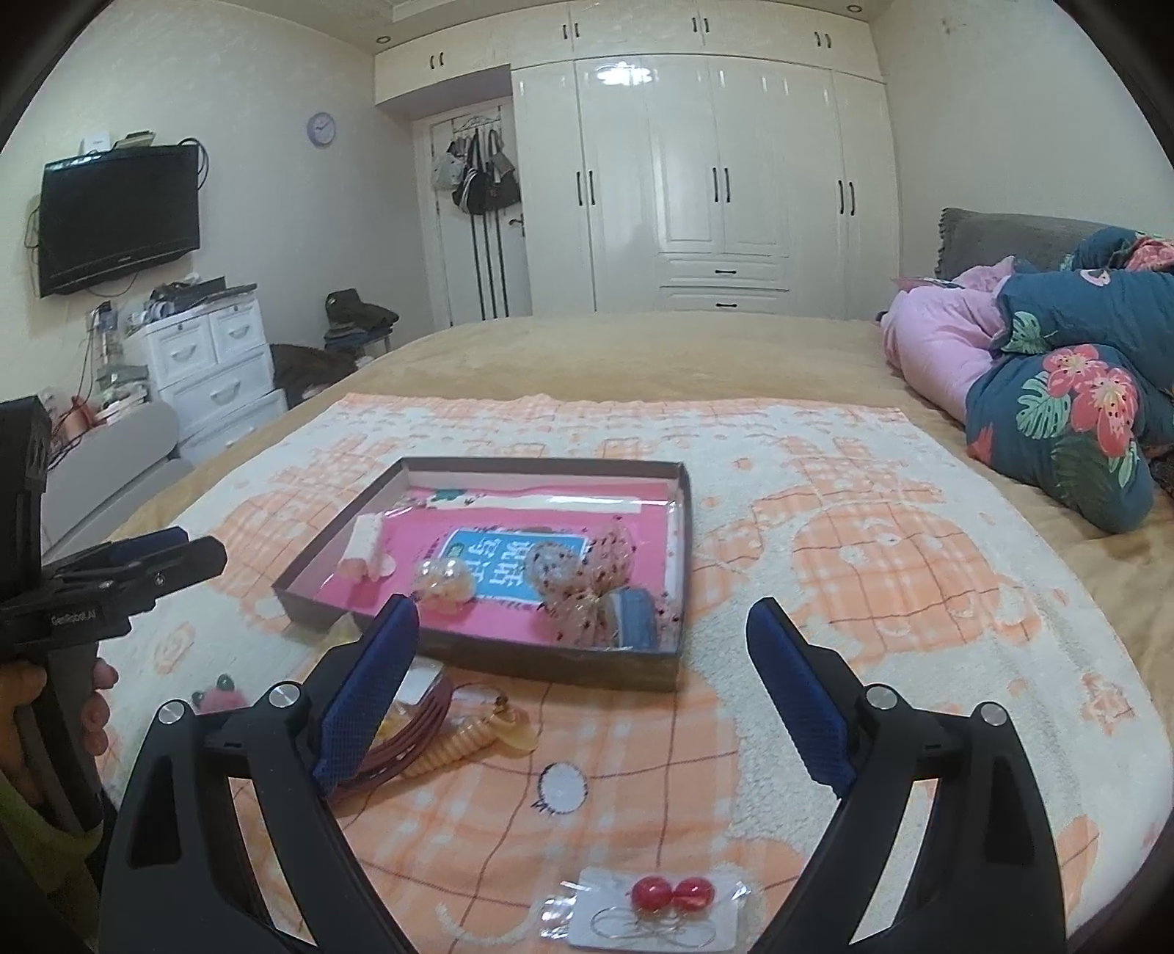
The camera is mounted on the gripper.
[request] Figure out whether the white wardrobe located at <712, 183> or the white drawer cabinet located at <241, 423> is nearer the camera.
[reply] the white drawer cabinet
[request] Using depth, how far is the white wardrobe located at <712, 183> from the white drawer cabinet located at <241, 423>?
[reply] 2.621 m
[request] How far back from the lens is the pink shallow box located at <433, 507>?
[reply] 0.442 m
